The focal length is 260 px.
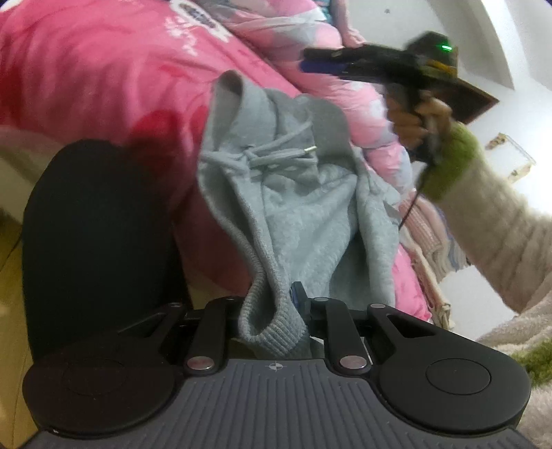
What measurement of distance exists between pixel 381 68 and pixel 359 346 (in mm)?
289

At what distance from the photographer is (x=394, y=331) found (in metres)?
0.077

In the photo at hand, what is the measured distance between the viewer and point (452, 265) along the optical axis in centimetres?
80.0

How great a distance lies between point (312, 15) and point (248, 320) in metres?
0.879

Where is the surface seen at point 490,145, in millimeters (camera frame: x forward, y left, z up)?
(1649, -1864, 769)

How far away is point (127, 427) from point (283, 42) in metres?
0.875

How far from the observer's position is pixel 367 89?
0.859 metres

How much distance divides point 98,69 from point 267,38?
0.673 m

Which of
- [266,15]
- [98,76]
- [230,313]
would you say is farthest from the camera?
[266,15]

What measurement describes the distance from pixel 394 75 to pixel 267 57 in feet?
2.065

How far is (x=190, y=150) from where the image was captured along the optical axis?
208mm

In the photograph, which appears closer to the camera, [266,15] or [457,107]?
[266,15]

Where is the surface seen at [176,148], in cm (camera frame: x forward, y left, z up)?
(20.3, 9.1, 7.2)

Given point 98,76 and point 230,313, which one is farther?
point 98,76

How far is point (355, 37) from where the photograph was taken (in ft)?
2.593

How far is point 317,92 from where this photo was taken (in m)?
0.802

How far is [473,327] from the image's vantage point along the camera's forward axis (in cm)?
123.5

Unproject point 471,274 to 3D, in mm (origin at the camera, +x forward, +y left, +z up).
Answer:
(1409, -1308, -293)

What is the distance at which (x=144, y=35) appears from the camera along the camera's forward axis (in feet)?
0.627

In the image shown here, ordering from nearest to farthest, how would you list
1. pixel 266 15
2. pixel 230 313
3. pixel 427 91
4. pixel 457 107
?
pixel 230 313 → pixel 427 91 → pixel 266 15 → pixel 457 107

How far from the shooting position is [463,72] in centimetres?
213.5

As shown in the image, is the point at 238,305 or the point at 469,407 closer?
the point at 469,407

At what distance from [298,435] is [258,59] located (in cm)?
72.8
